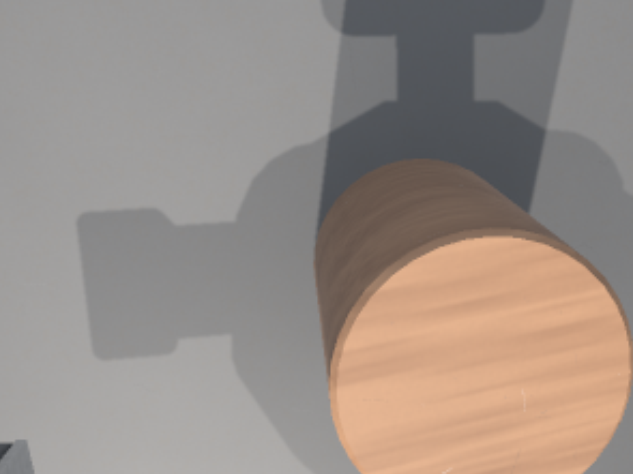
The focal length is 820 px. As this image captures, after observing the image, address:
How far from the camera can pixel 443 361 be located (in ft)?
0.37

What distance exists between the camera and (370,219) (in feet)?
0.44

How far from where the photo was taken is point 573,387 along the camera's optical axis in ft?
0.37

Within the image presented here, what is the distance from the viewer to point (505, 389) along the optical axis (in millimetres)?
113

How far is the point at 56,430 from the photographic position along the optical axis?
0.585 feet

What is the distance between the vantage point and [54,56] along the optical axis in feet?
0.53

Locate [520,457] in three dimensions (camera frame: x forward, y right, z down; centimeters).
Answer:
(11.6, 2.9, 3.2)

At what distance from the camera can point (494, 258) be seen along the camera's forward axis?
0.355 ft

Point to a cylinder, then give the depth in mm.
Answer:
(464, 344), 111 mm

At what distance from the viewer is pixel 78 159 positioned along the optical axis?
6.49 inches
